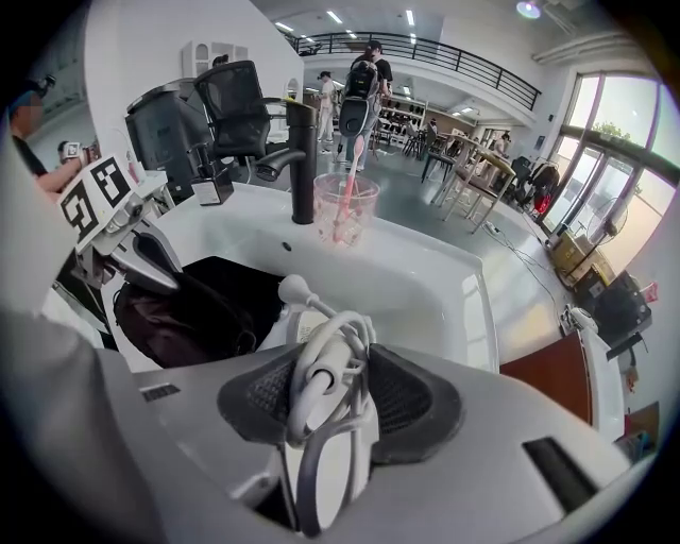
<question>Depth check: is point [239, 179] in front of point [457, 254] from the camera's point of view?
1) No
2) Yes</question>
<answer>1) No</answer>
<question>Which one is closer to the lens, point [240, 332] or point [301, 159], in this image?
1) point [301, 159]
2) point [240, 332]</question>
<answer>2) point [240, 332]</answer>
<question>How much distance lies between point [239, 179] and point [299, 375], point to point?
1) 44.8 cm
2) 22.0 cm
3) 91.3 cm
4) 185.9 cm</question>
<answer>4) 185.9 cm</answer>
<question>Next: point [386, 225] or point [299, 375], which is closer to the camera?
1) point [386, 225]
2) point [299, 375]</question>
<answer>2) point [299, 375]</answer>
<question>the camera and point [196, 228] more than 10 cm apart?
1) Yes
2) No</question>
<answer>1) Yes</answer>
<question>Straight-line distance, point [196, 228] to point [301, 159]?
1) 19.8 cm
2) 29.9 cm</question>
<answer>2) 29.9 cm</answer>
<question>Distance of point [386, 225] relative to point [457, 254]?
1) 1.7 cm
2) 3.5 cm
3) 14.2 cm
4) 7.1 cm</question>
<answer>3) 14.2 cm</answer>
